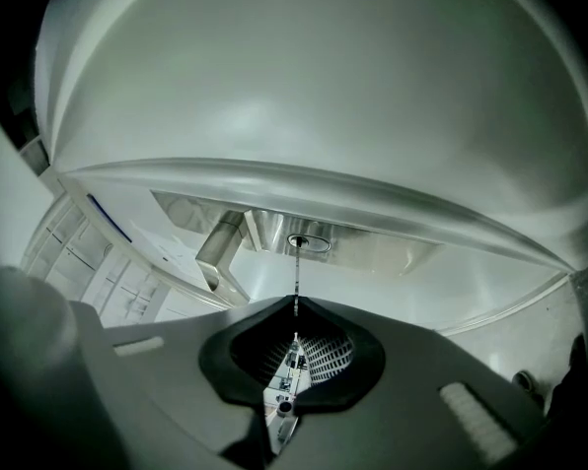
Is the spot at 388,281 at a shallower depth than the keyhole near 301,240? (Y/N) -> N.
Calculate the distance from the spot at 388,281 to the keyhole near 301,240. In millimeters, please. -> ~135 millimeters
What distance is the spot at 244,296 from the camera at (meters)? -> The depth is 0.199 meters.
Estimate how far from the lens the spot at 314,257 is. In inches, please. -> Looks like 6.1 inches.
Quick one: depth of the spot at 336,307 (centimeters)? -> Depth: 8.7 centimeters.
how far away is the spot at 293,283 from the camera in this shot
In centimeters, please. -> The spot at 293,283 sits about 26.3 centimeters away.
